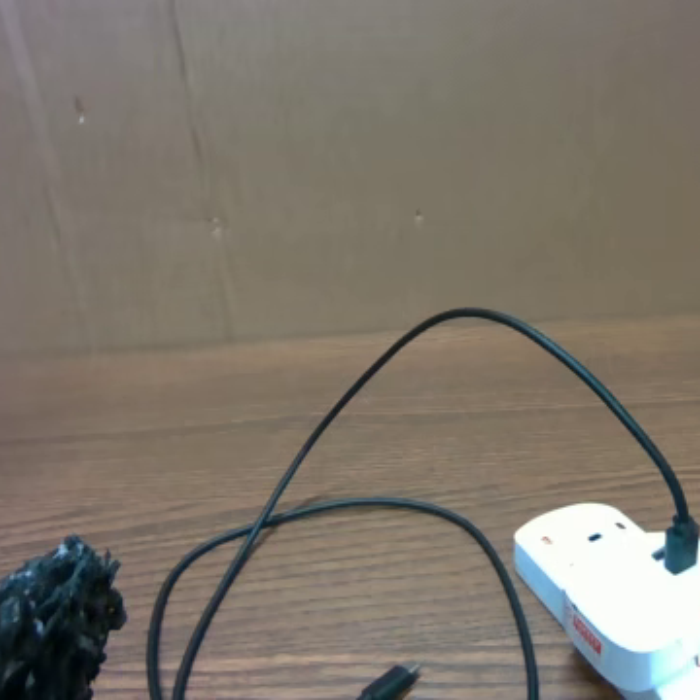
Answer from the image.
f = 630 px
right of the claw: the connector at x=681, y=533? Return a boolean.
Answer:
true
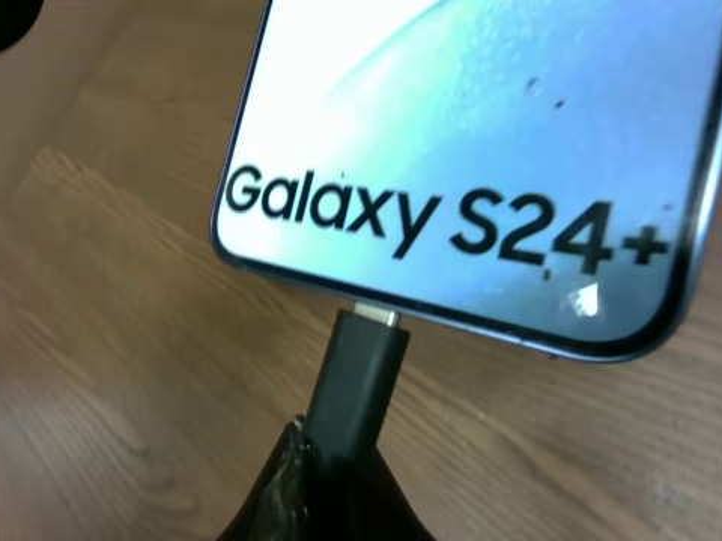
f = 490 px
right of the claw: the phone at x=479, y=145? Return a boolean.
Answer:
true
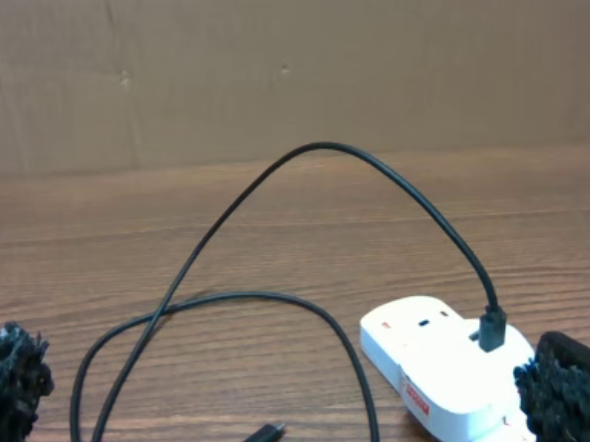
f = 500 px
right of the claw: the connector at x=492, y=319? Return a boolean.
Answer:
true
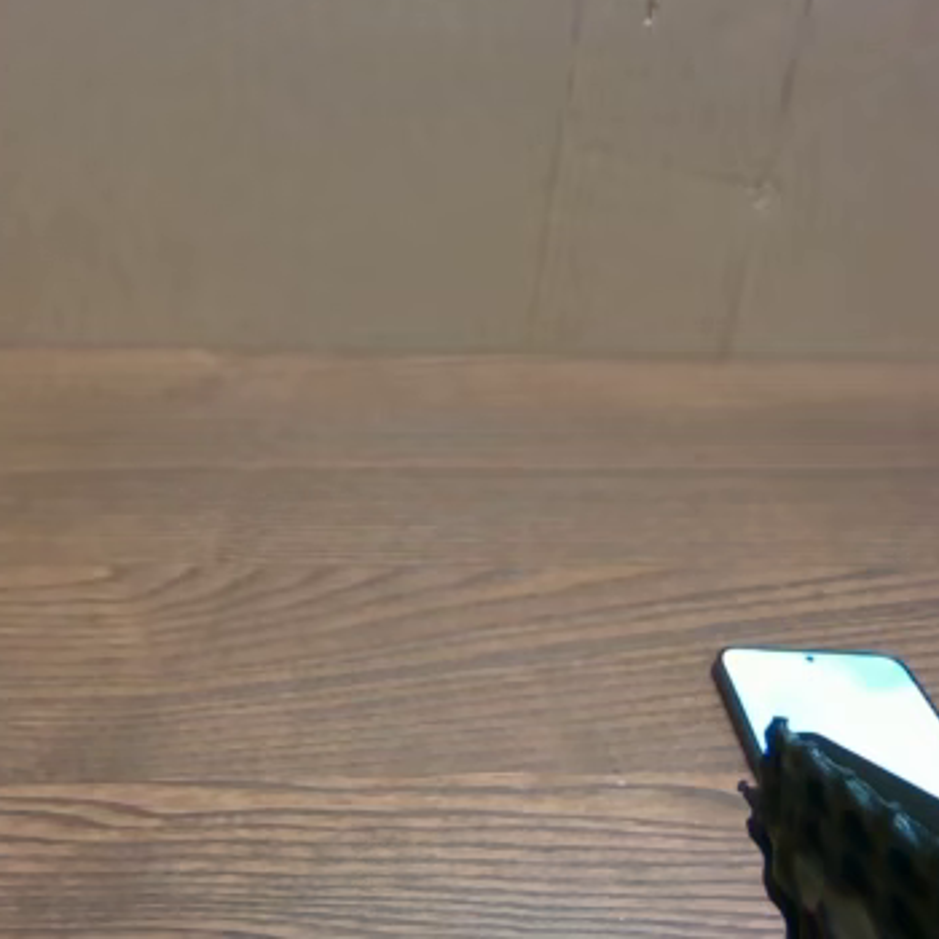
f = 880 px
right of the claw: the phone at x=843, y=696? Return a boolean.
Answer:
true
